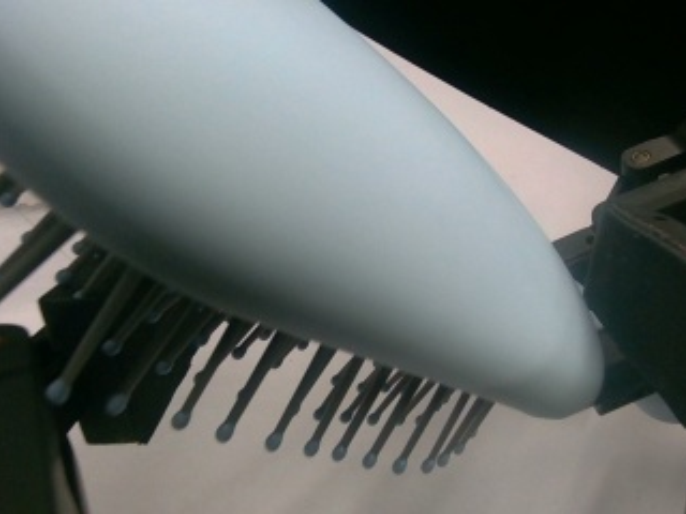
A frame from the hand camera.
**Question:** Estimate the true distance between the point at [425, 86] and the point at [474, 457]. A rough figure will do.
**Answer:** 37 centimeters

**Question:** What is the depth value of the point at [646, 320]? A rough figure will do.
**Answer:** 8 centimeters

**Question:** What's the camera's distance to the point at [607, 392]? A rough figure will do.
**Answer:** 11 centimeters

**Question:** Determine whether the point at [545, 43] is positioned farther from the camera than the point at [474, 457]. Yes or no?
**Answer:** yes

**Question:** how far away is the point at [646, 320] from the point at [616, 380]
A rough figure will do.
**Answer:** 4 centimeters

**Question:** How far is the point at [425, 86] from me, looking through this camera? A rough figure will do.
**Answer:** 46 centimeters

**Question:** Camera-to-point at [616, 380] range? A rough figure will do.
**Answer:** 11 centimeters

